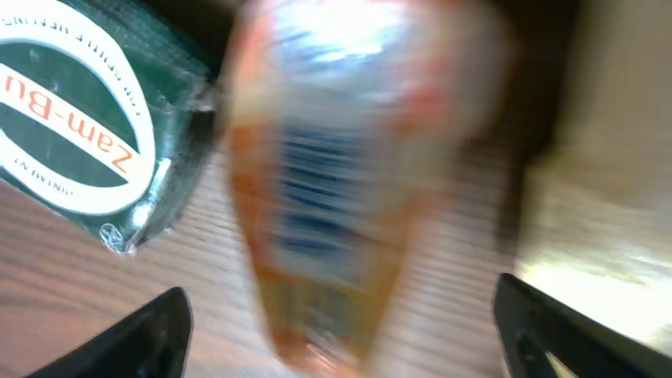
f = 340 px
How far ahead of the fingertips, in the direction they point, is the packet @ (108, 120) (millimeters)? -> 12 millimeters from the fingertips.
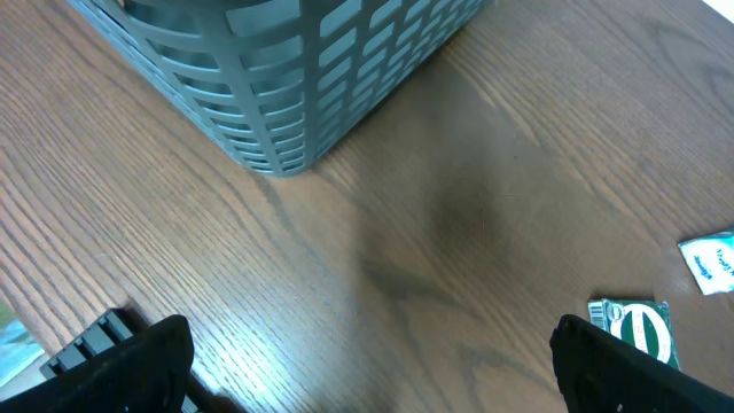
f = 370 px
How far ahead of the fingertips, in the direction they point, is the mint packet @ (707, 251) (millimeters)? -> 232 millimeters from the fingertips.
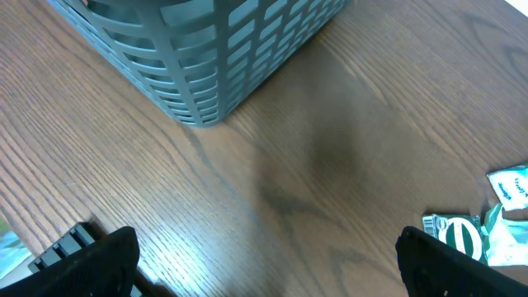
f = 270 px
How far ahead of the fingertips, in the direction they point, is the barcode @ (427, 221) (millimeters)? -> 193 millimeters from the fingertips.
